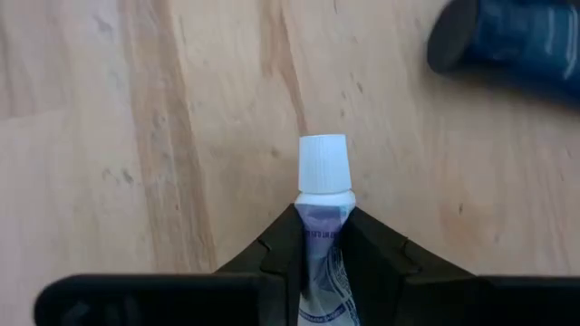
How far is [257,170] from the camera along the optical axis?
0.115 meters

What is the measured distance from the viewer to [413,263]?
0.205 feet

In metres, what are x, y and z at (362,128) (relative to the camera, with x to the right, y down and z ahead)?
(0.028, -0.014, 0.116)

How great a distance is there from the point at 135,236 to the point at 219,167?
0.043 meters

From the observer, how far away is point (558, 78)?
9.6cm

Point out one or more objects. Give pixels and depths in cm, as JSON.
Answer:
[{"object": "silvery-white tube", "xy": [323, 196], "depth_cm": 9.0}]

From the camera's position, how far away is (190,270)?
11.4 cm

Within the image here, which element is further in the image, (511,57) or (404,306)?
(511,57)

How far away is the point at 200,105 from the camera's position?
0.117 meters

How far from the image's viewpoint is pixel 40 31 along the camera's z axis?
11.9 cm

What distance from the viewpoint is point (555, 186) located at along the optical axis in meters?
0.114

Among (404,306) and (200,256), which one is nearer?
(404,306)

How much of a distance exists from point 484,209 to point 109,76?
158mm

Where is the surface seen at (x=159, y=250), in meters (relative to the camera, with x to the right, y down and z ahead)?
(-0.052, 0.033, 0.114)

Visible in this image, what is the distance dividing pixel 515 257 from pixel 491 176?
0.033m

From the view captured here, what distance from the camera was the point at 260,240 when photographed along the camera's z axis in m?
0.075

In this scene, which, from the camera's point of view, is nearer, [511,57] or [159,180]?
[511,57]

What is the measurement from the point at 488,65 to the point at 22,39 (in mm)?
176
